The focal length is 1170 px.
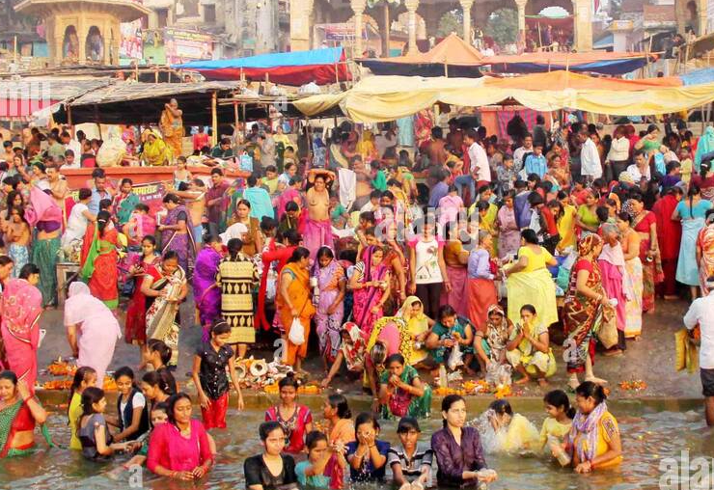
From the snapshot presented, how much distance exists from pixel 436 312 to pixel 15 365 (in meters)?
4.24

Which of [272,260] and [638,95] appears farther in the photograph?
[638,95]

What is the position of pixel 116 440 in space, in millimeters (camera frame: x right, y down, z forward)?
(-1977, 1609, 9704)

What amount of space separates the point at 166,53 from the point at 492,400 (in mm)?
33072

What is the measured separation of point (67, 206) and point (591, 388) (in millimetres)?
8056

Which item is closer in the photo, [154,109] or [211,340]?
[211,340]

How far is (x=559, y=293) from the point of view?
12114mm

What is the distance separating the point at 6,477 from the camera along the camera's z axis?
9394mm

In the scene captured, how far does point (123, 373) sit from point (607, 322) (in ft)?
16.2

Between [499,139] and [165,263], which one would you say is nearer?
[165,263]

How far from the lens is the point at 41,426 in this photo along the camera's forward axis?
33.3ft

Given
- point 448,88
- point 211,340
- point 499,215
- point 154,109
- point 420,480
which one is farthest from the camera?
point 154,109

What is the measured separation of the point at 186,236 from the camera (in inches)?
517

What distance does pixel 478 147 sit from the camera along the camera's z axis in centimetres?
1663

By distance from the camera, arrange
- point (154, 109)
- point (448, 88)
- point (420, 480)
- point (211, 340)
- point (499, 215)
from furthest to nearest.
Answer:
point (154, 109) > point (448, 88) > point (499, 215) > point (211, 340) > point (420, 480)

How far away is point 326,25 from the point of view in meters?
40.9

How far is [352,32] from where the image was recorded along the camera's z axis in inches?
1540

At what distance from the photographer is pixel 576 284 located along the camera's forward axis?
1147 centimetres

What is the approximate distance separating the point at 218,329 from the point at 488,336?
9.16 feet

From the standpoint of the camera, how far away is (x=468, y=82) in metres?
16.6

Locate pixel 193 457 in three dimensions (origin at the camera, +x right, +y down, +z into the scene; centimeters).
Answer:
(-126, 164, 907)

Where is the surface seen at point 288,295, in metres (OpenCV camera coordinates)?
(-0.70, 0.51, 11.89)

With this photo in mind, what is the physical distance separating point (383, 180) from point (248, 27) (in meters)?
32.7
